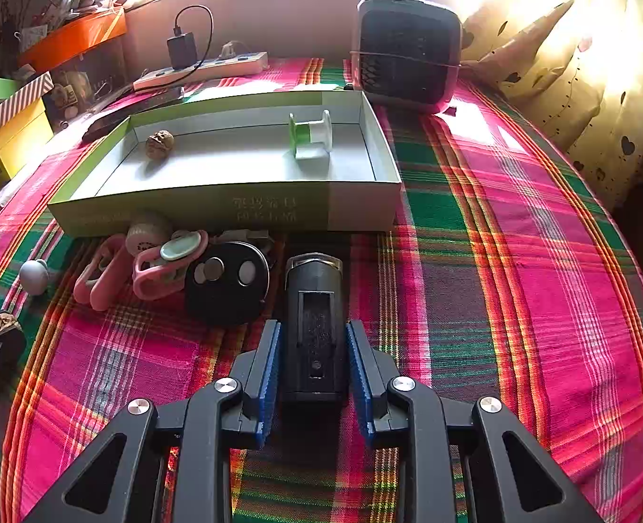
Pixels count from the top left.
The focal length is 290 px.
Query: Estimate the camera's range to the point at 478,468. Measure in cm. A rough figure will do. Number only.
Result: 5
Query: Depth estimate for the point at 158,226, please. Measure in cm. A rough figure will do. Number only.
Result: 14
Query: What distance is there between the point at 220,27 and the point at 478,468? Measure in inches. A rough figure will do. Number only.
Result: 28
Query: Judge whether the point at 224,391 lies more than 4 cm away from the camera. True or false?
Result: true
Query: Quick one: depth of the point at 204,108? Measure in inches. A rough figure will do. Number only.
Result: 9
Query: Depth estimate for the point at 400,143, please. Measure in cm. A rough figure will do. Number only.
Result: 24
